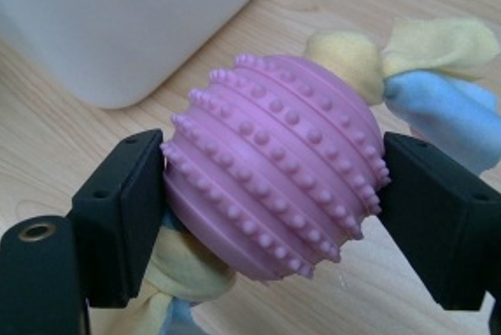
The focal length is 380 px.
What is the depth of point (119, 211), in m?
0.07
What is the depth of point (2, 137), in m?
0.24
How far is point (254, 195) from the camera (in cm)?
7.8
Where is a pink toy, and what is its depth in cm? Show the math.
Location: (275, 174)
Edge pixels: (201, 239), (351, 89)
Span in the image = sqrt((351 - 201)**2 + (239 - 89)**2) = 212 px
Actual span ~ 4.8 cm
Distance from the camera = focal length * actual span / span in the image = 380 * 4.8 / 212 = 8.6 cm
